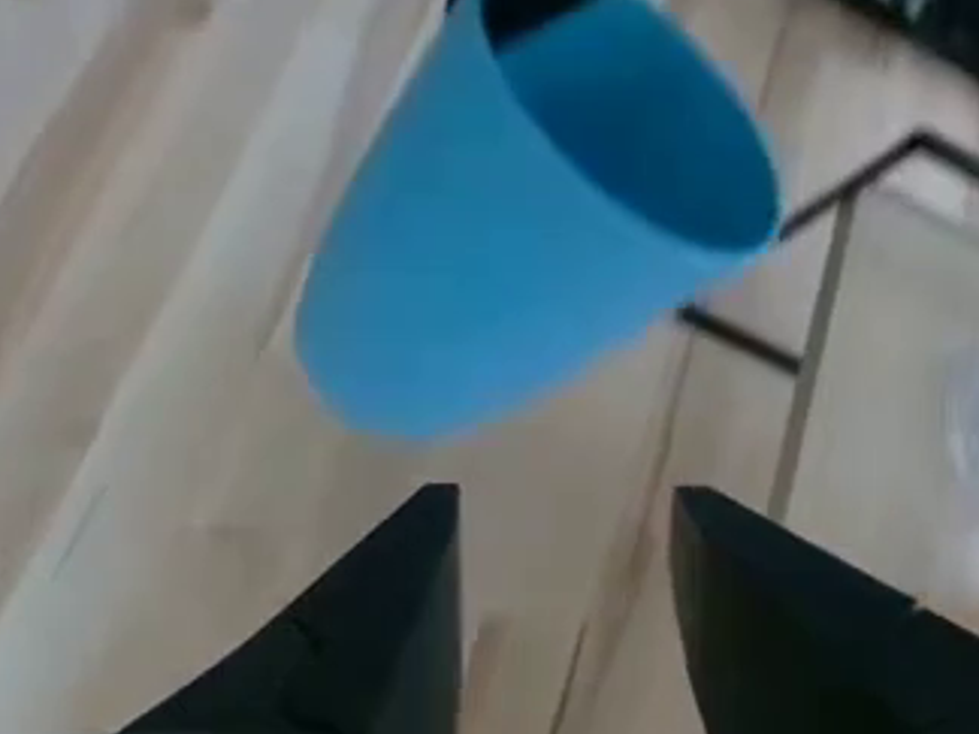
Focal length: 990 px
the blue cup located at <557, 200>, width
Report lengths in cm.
6.4
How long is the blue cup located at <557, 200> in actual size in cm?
11.1
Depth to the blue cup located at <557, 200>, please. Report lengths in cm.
16.6
